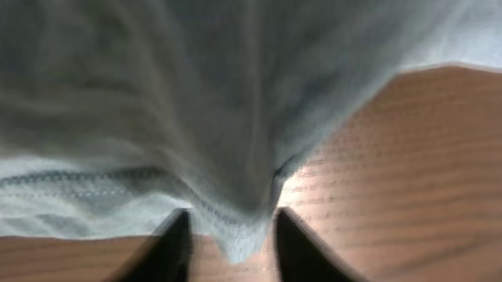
Looking at this frame, should the TCP go left to align with the cloth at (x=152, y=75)?
Options: No | Yes
Yes

wrist view, how much up or down to line the jaws with the cloth?
Options: down by 4.7 cm | up by 4.7 cm
up by 4.7 cm

How far forward is the cloth, measured from the fingertips along where the gripper points?
0.9 cm

